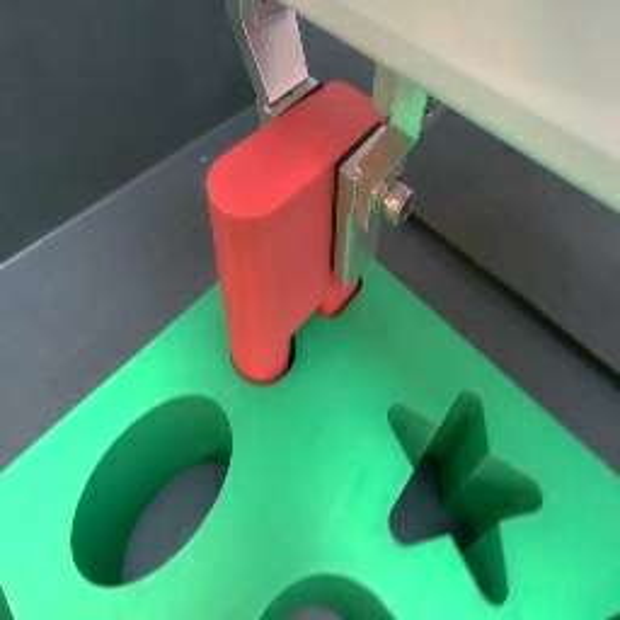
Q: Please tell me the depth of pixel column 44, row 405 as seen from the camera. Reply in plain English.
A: Measured from the camera, pixel column 44, row 405 is 189 mm away.
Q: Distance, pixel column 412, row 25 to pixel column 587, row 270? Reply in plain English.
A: The actual distance between pixel column 412, row 25 and pixel column 587, row 270 is close to 210 mm.
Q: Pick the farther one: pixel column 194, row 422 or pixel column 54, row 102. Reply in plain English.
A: Comparing pixel column 194, row 422 with pixel column 54, row 102, the object at greater depth is pixel column 54, row 102.
